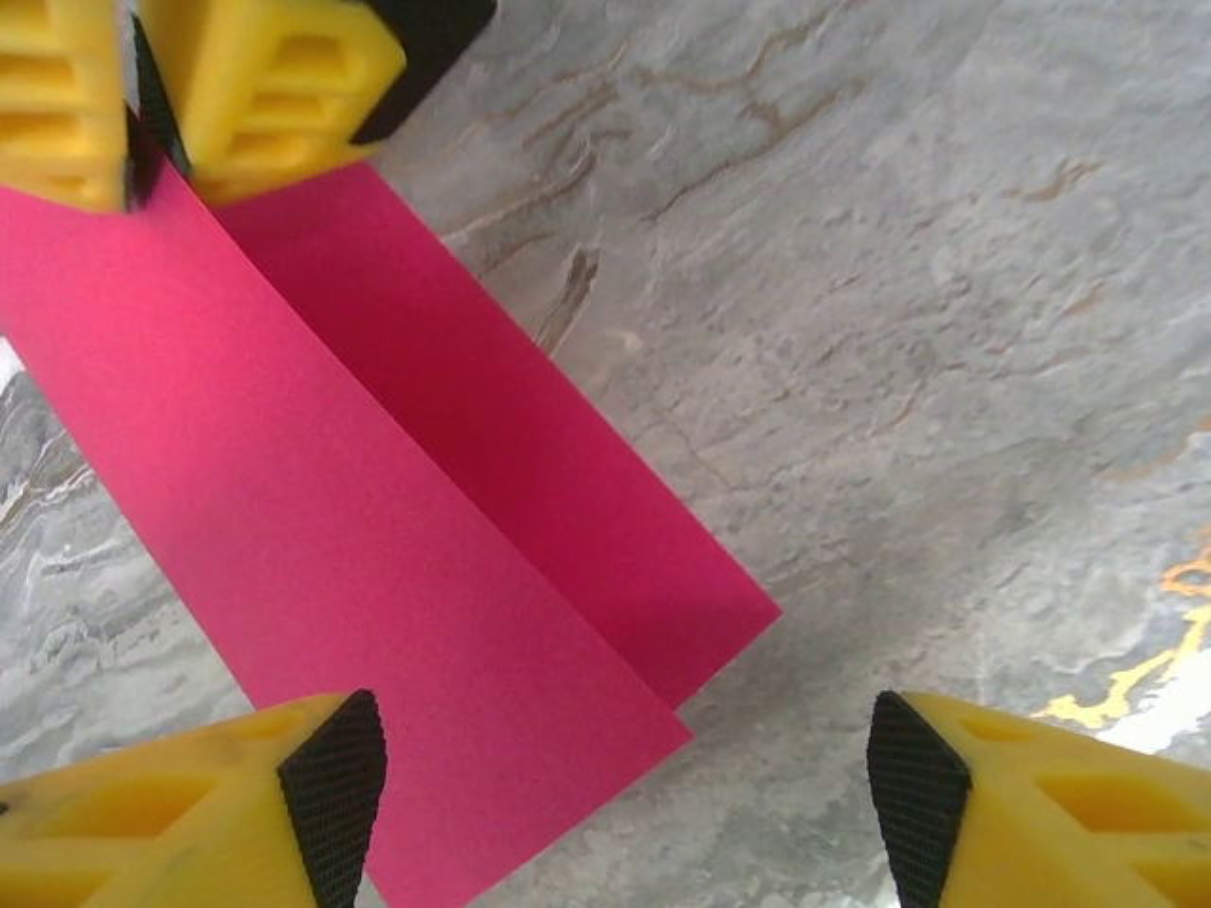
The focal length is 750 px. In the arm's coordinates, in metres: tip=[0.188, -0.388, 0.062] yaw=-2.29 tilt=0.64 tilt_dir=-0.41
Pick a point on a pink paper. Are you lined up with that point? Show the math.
Pink paper: at (375, 284)
Where the gripper would land if lowered vertically: (677, 685)
Offset right in the picture ≈ -0.062 m
Offset up in the picture ≈ 0.080 m
Picture right, in the arm's axes = (cos(yaw), sin(yaw)) = (cos(-2.29), sin(-2.29)) = (-0.659, -0.752)
Picture up, in the arm's axes = (-sin(yaw), cos(yaw)) = (0.752, -0.659)
Move = offset right * picture right + offset up * picture up = -0.062 * (-0.659, -0.752) + 0.080 * (0.752, -0.659) = (0.101, -0.006) m
New position = tip + move = (0.188, -0.388) + (0.101, -0.006) = (0.289, -0.394) m
Length of the move = sqrt(0.101^2 + (-0.006)^2) = 0.101 m
Lined up (within 0.02 m)? 0.101 >= 0.02, so no
